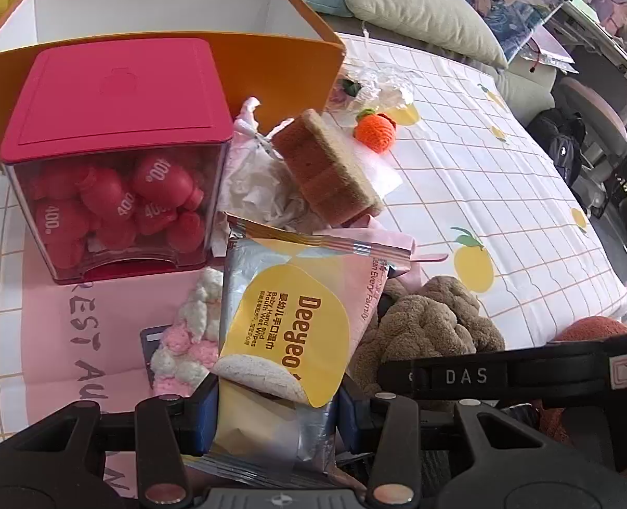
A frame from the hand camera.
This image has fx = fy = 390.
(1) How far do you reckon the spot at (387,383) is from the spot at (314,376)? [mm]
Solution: 91
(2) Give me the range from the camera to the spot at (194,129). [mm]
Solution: 172
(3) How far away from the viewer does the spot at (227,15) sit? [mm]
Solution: 400
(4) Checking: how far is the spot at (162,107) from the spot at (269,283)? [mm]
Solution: 110
